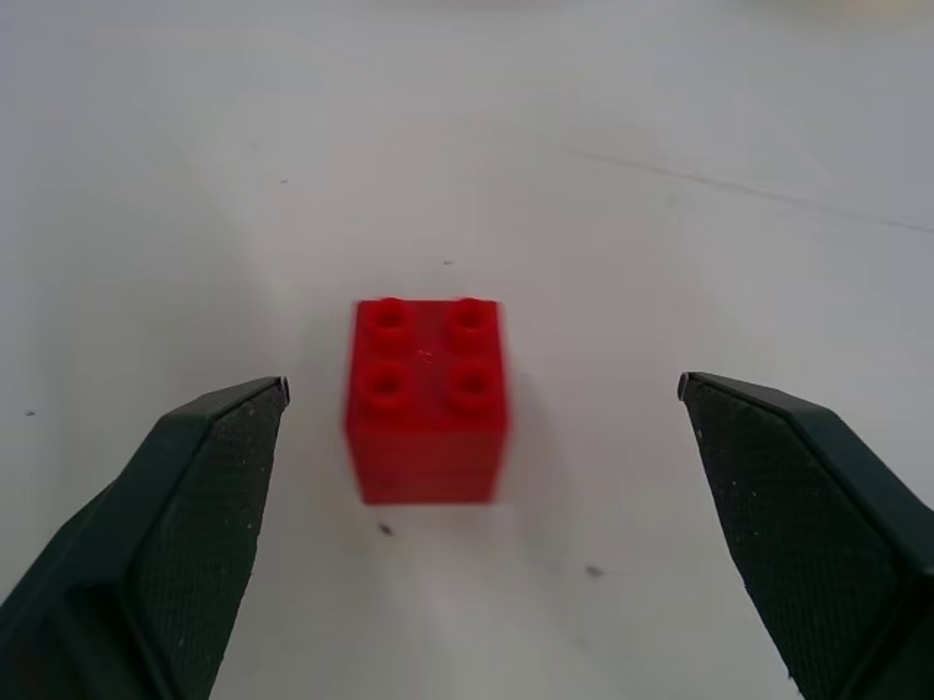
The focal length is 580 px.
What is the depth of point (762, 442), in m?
0.078
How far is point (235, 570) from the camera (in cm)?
7.8
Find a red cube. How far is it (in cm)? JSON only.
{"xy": [429, 397], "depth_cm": 11.3}
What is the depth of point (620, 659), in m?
0.111
